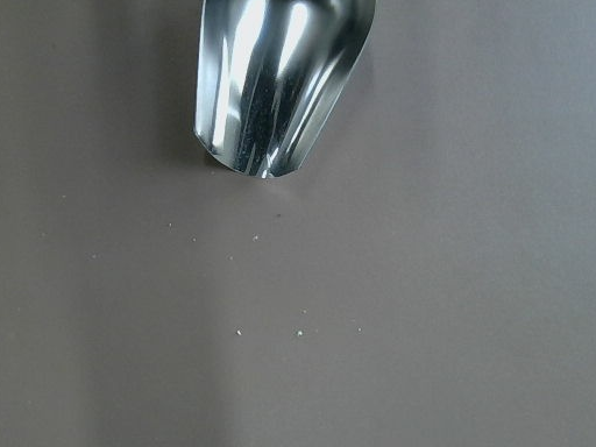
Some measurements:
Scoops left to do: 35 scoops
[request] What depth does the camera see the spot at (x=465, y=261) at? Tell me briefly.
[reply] 34.5 centimeters or so.
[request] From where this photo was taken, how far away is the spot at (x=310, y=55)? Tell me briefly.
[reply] Roughly 32.1 centimeters from the viewpoint.
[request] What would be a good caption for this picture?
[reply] A gleaming curved metal scoop hangs over a plain dark surface dotted with tiny crumbs.
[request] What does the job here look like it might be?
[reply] Possibly scooping up small crumbs
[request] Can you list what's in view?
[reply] A shiny, curved metal piece like a scoop and a few tiny pale specks on a plain grey-brown surface.
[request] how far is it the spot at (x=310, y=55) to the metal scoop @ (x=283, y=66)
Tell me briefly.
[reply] Somewhere around 1.7 centimeters.
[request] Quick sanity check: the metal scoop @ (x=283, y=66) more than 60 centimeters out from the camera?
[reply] no
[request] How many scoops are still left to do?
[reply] There are 35 scoops left to do.
